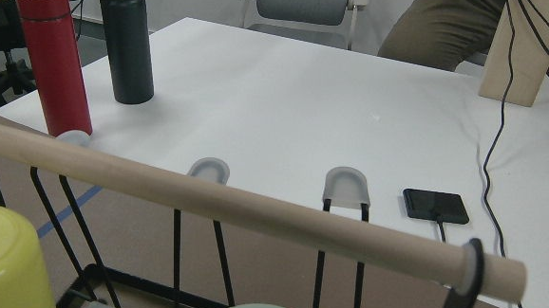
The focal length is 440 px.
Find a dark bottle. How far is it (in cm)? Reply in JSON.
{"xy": [123, 3], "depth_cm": 68.5}
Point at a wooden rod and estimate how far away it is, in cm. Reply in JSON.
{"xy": [419, 257], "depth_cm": 14.5}
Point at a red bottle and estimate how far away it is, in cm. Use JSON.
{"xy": [43, 5], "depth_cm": 55.5}
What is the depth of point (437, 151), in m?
0.69
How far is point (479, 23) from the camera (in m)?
1.07
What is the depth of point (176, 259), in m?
0.23
